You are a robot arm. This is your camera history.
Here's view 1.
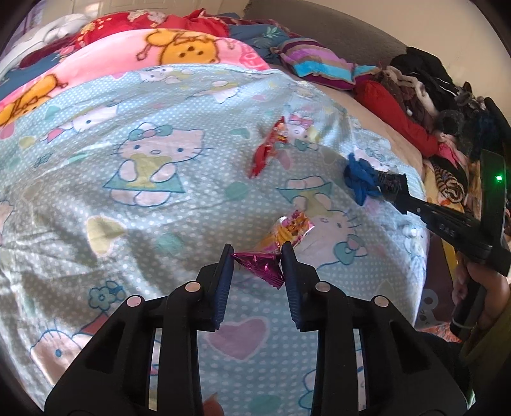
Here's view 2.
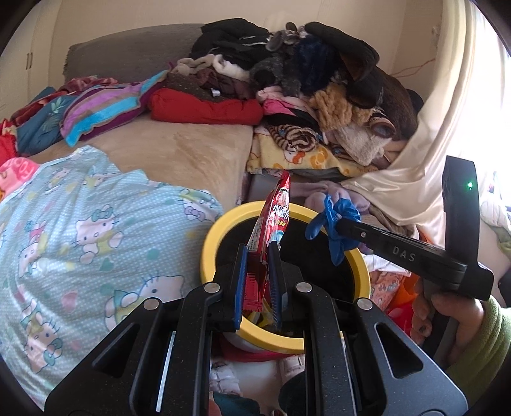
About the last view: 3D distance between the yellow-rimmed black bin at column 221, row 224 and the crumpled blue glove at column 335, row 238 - 17 cm
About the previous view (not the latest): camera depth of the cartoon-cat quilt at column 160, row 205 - 15 cm
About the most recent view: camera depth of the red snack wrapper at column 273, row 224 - 14 cm
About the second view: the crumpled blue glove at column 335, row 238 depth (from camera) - 21 cm
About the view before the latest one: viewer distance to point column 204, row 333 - 10 cm
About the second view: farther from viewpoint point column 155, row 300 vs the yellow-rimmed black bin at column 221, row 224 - the yellow-rimmed black bin at column 221, row 224
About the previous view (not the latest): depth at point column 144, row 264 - 12 cm
